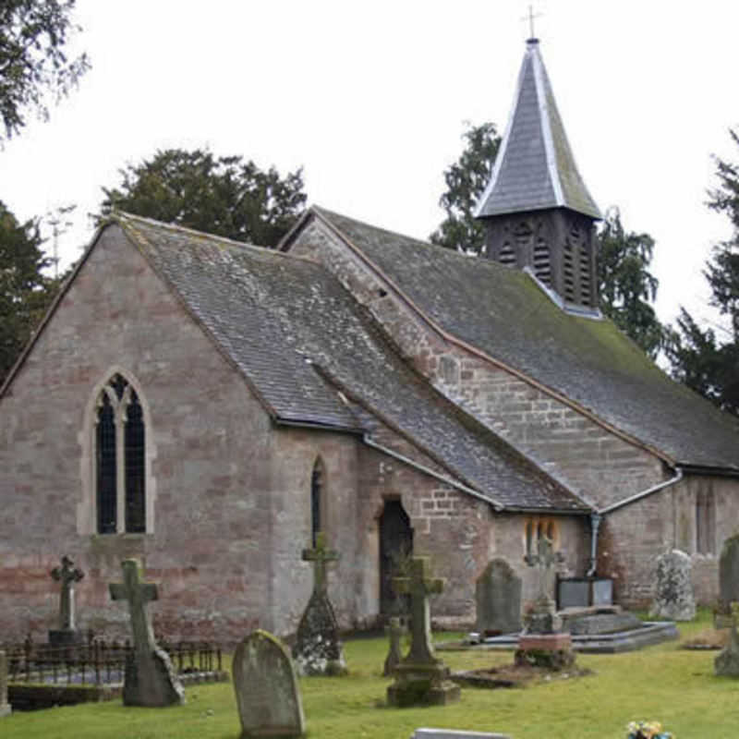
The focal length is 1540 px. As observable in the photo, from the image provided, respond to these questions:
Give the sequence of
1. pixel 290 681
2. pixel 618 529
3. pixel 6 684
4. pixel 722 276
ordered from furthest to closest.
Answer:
1. pixel 722 276
2. pixel 618 529
3. pixel 6 684
4. pixel 290 681

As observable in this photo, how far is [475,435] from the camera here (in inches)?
1369

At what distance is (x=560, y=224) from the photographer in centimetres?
4594

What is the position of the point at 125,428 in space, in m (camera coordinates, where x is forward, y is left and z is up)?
(30.73, 4.87, -1.17)

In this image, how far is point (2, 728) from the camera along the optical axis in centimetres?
1886

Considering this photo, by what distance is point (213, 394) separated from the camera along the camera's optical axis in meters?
29.6

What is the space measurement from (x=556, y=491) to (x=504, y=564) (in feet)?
22.2

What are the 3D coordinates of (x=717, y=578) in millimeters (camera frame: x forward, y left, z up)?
(37500, -8464, -5092)

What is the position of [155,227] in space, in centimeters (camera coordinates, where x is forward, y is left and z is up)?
(3244, 450, 298)

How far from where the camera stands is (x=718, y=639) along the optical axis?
2536 centimetres

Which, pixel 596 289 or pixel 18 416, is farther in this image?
pixel 596 289

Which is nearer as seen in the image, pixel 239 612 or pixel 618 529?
pixel 239 612

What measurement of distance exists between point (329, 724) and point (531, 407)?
1856cm

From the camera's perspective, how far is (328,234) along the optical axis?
38.2 meters

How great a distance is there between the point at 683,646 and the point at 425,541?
6.56 metres

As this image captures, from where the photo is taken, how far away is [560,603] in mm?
32531

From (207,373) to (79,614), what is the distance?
18.1ft

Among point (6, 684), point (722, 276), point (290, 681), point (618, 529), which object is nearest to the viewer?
point (290, 681)

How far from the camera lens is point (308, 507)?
30.0 m

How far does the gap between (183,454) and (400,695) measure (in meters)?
11.7

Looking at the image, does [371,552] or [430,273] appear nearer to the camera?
[371,552]

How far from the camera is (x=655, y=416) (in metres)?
39.2

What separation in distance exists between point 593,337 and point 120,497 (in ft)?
61.7
